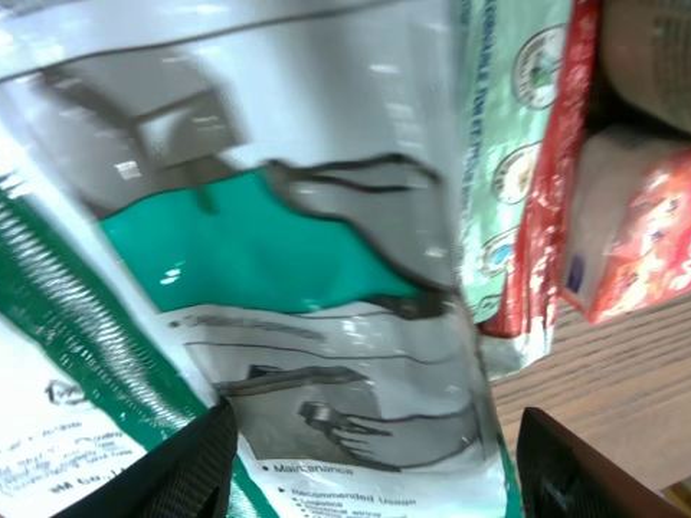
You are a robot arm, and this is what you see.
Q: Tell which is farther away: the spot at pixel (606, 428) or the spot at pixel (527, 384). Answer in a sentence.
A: It's the spot at pixel (606, 428).
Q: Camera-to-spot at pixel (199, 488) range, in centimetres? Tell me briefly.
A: Roughly 7.9cm from the viewpoint.
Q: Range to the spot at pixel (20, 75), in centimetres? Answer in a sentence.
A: I'd say 8.1cm.
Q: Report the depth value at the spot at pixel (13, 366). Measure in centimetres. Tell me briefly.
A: Somewhere near 11.0cm.
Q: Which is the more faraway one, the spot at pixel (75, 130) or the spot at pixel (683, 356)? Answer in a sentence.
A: The spot at pixel (683, 356) is the more distant one.
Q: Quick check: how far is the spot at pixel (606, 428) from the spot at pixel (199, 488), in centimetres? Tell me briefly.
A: Best guess: 22.9cm.
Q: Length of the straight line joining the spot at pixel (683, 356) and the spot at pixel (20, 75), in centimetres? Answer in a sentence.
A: It's about 26.8cm.
